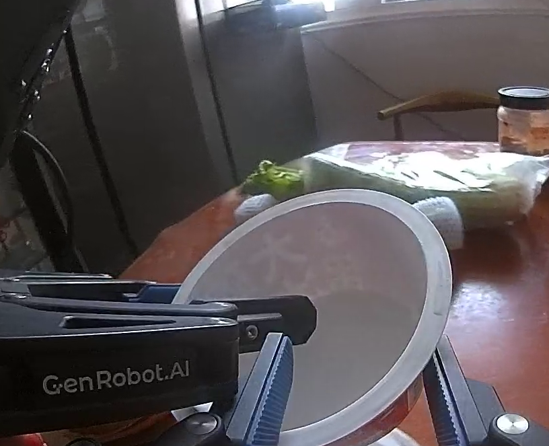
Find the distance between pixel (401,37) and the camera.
I'd estimate 1305 mm.
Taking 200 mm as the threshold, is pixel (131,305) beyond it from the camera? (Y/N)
N
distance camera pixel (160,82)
It's roughly 1024 mm from the lens.
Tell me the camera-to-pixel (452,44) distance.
Pixel (452,44) sits about 1233 mm away.
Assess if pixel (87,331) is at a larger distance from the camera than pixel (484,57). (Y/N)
N
